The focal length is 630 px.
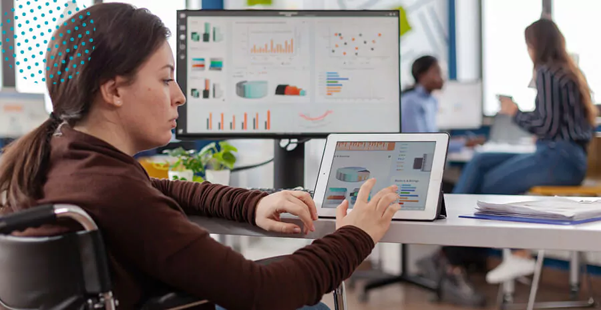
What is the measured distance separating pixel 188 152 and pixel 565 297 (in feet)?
8.03

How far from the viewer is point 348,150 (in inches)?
51.3

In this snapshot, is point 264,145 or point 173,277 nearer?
point 173,277

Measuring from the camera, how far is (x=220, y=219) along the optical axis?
127 centimetres

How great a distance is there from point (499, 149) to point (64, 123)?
3217 mm

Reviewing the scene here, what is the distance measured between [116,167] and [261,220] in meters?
0.38

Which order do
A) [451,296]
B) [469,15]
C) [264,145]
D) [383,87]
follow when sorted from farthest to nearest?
[469,15]
[264,145]
[451,296]
[383,87]

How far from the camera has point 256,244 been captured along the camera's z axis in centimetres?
374

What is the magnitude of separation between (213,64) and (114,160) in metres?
0.93

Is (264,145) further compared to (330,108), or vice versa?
(264,145)

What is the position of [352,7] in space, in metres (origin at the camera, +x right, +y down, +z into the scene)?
(0.45, -1.27, 5.40)

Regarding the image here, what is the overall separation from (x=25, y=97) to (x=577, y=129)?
262 cm

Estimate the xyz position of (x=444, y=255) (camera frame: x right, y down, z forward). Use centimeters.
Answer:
(84, 59, 368)

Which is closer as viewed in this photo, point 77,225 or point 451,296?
point 77,225

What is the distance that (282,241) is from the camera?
367cm

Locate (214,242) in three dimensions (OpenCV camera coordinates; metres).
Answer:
(-0.11, 0.11, 0.83)

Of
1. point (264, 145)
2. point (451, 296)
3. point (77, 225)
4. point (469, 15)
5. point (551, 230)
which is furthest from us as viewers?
point (469, 15)

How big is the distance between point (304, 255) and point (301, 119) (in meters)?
0.86

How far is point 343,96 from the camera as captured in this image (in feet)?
5.65

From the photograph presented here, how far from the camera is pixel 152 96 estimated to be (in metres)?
0.93

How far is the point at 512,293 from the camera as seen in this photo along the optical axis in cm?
328

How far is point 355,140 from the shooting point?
1.32m

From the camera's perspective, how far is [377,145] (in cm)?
129
